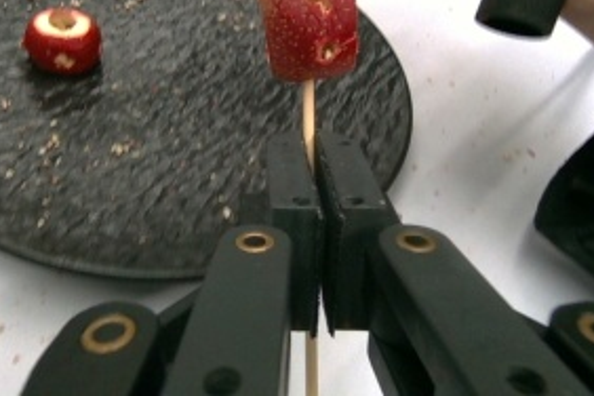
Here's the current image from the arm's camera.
Side to side, the width of the loose fruit at (62, 41) is about 30 millimeters.
